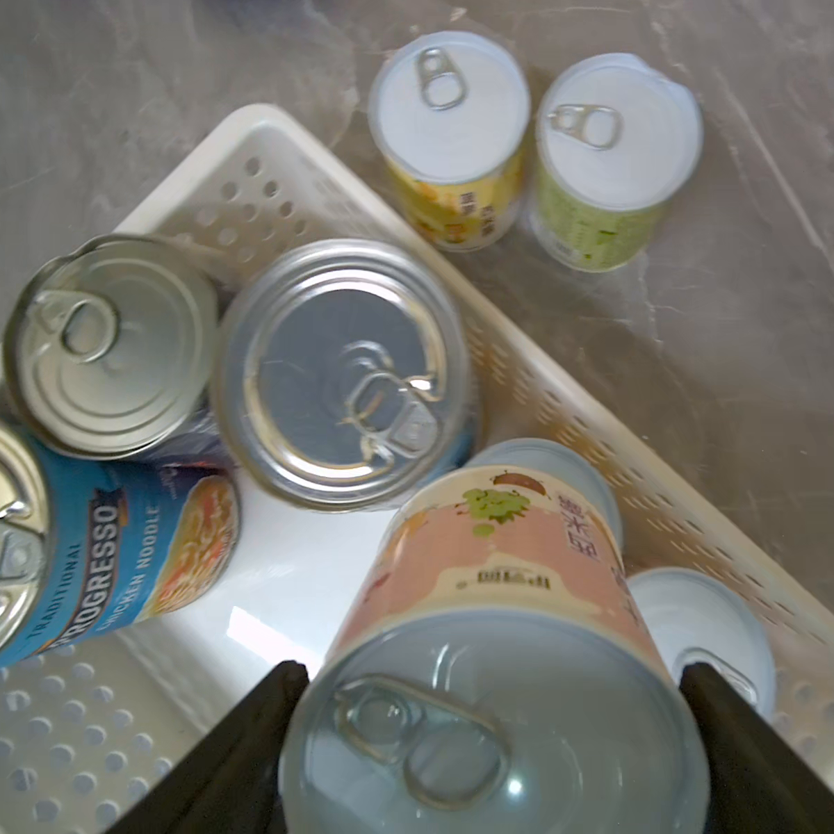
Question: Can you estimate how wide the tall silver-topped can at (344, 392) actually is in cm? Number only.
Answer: 8.7

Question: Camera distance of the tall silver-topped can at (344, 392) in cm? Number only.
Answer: 15.7

